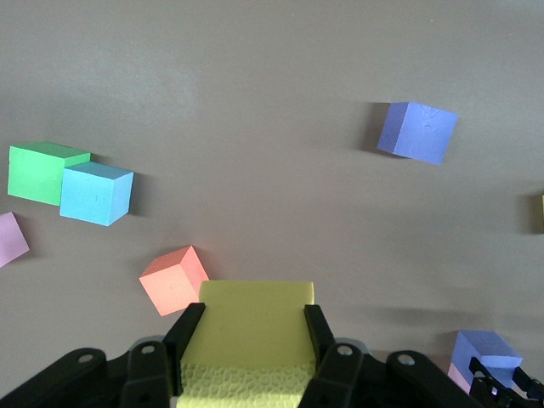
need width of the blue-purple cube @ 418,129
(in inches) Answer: 3.0 inches
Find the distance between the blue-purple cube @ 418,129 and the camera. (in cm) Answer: 37.5 centimeters
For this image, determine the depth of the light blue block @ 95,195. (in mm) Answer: 388 millimeters
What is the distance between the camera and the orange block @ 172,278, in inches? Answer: 16.6 inches
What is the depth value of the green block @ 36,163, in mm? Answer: 378 millimeters
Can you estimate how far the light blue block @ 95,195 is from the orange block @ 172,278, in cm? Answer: 13.7 centimeters
